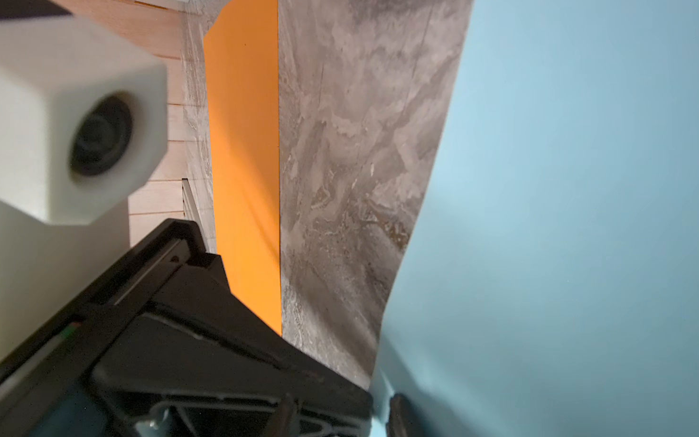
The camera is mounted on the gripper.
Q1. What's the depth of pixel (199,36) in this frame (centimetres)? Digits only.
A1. 34.1

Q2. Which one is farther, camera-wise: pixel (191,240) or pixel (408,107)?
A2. pixel (191,240)

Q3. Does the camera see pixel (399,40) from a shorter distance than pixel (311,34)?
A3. yes

